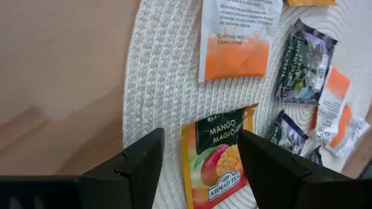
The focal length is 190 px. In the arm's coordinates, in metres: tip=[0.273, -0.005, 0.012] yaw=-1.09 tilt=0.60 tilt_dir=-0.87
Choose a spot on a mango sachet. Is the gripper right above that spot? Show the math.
Mango sachet: at (218, 159)
Where the gripper would land: (190, 131)
Gap right in the image ~ 0.025 m
Gap up in the image ~ -0.028 m
Image right, in the arm's axes = (cos(yaw), sin(yaw)) = (cos(-1.09), sin(-1.09)) = (0.462, -0.887)
Image up, in the arm's axes = (-sin(yaw), cos(yaw)) = (0.887, 0.462)
Move = gap right * image right + gap up * image up = 0.025 * (0.462, -0.887) + (-0.028) * (0.887, 0.462) = (-0.013, -0.035) m
Goal = tip + move = (0.273, -0.005) + (-0.013, -0.035) = (0.260, -0.040) m
Length of the move = sqrt((-0.013)**2 + (-0.035)**2) = 0.037 m
Lined up (within 0.02 m)? 0.037 >= 0.02, so no
